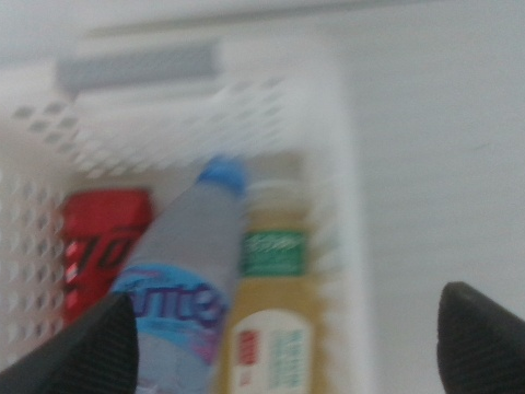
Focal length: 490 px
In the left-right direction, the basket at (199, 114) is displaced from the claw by 0.041m left.
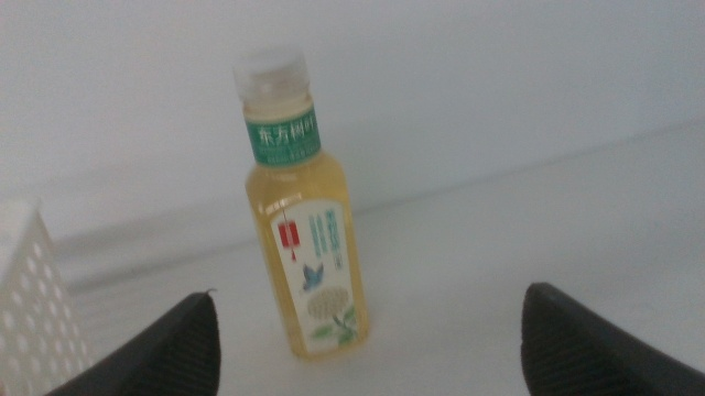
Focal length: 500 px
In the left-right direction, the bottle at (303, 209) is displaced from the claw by 0.033m left.
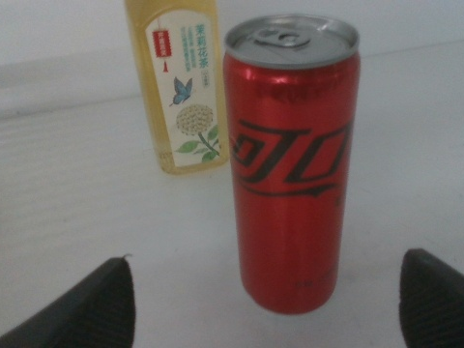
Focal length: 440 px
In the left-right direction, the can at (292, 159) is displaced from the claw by 0.012m right.
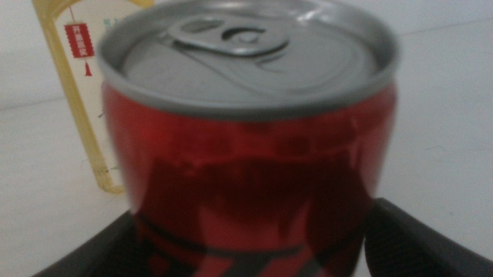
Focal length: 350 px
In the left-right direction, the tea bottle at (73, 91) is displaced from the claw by 0.101m left.
